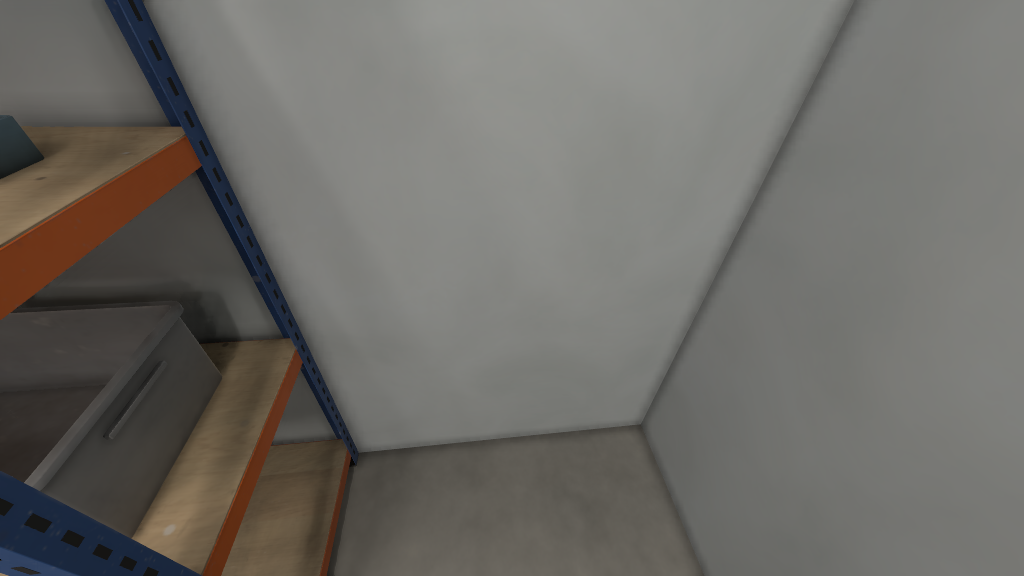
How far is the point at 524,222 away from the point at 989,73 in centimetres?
56.5

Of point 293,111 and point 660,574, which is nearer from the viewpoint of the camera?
point 293,111

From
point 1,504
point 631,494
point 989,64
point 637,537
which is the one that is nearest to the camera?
point 1,504

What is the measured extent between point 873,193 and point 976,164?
0.102 meters

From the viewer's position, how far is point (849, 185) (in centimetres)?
52.8

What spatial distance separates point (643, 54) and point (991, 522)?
683 millimetres

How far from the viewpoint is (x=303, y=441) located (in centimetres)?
104.0

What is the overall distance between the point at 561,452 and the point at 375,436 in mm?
561

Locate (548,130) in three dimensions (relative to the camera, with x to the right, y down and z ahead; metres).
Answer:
(0.057, -0.244, 0.570)

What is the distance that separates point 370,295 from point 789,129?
2.652 ft

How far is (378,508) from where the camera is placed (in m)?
1.003

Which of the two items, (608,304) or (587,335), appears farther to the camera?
(587,335)

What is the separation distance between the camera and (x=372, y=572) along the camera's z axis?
0.896 meters

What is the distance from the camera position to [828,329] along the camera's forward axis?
22.41 inches

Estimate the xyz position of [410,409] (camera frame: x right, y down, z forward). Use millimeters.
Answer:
(-277, 332, 1005)

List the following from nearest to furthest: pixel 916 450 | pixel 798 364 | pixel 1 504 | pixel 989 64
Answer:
pixel 1 504 → pixel 989 64 → pixel 916 450 → pixel 798 364

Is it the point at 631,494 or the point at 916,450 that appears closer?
the point at 916,450

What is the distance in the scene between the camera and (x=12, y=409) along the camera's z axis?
24.52 inches

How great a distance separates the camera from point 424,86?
0.510 meters

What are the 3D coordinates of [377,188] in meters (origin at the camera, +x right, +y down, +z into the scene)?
(-0.218, -0.161, 0.595)

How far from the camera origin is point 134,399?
19.59 inches

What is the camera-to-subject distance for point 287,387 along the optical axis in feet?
2.320

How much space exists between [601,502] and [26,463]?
115.0 centimetres
